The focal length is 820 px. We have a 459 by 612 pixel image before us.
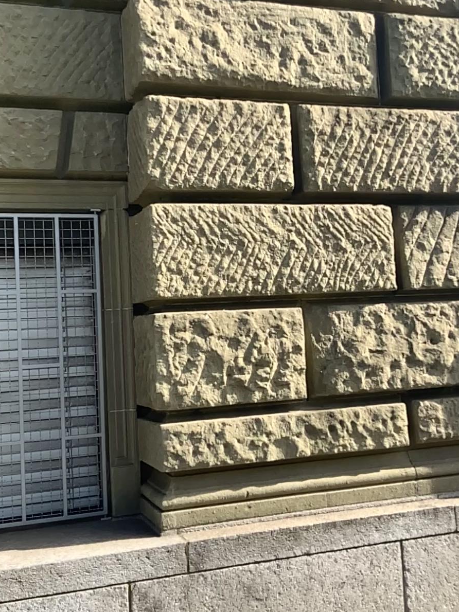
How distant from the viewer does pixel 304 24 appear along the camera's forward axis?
4.12 m

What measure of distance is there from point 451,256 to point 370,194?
560mm

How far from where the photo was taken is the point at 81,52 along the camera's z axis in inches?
161

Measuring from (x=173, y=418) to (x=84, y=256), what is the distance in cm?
104

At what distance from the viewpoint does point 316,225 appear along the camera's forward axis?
4.02 metres

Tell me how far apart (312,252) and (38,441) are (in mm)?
1658

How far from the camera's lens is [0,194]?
398 cm

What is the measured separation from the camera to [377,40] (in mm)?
4238

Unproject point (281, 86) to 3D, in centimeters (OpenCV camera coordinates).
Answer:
(26, -108, 403)

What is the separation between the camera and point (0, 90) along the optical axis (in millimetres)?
3937

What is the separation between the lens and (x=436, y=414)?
13.7 feet

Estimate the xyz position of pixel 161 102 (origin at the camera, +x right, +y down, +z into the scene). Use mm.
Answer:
(-313, -947, 3801)

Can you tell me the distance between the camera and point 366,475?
4027mm

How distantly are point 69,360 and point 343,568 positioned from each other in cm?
169

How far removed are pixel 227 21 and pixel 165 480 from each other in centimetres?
222

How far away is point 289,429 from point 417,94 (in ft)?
6.19

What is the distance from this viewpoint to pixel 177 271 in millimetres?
3794

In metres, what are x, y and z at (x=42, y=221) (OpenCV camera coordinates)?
(-0.94, -0.43, 4.16)
